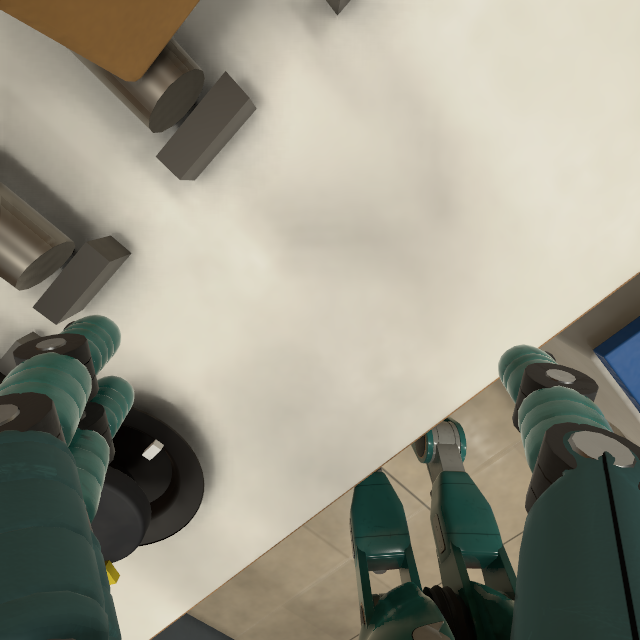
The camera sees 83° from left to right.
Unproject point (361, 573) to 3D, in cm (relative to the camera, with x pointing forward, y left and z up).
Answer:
(65.1, -7.5, -45.8)

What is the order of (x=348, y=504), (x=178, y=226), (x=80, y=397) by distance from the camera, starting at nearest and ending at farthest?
(x=80, y=397)
(x=178, y=226)
(x=348, y=504)

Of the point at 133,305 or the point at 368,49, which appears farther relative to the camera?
the point at 133,305

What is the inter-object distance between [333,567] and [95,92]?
1.951m

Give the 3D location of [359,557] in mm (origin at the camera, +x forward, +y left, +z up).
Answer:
(673, -74, -444)

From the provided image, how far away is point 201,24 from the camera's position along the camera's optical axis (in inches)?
9.55

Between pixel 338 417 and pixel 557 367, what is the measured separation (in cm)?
26.7

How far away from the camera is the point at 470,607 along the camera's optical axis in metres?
0.608

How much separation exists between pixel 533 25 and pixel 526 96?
0.043 metres

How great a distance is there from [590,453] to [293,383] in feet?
0.931

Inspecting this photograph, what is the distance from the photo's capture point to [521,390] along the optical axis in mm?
109

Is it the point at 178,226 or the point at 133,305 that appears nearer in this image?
the point at 178,226

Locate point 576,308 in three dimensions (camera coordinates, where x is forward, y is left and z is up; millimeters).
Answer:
(326, -232, 10)

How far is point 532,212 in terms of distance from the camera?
29.4 centimetres

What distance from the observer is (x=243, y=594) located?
1722 mm

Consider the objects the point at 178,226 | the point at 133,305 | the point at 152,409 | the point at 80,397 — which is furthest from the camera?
the point at 152,409

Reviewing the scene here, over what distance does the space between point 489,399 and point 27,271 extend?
4.783 feet

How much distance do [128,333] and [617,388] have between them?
1078mm

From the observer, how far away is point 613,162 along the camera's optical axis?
283mm

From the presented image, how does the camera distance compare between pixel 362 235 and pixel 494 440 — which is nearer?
pixel 362 235

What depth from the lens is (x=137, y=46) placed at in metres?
0.175

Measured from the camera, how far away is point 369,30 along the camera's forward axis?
247mm

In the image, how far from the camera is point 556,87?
0.263 m
